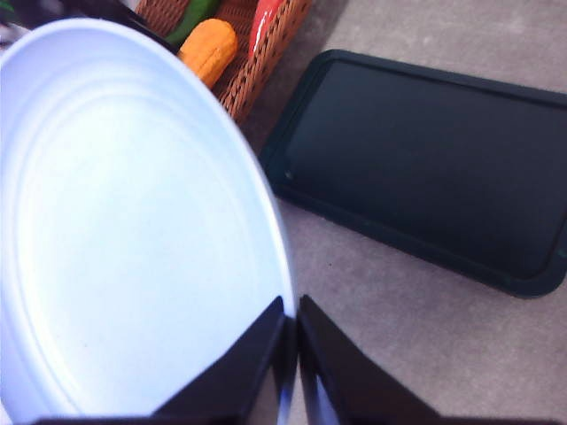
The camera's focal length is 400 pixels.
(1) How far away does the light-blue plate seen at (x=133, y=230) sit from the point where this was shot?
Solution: 6.3 inches
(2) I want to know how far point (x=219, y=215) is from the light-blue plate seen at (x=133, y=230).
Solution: 1.7 inches
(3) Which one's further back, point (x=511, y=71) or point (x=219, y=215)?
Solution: point (x=511, y=71)
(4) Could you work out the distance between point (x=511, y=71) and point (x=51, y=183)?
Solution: 13.9 inches
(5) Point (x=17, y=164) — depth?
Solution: 6.9 inches
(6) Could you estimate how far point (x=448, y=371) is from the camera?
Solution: 11.1 inches
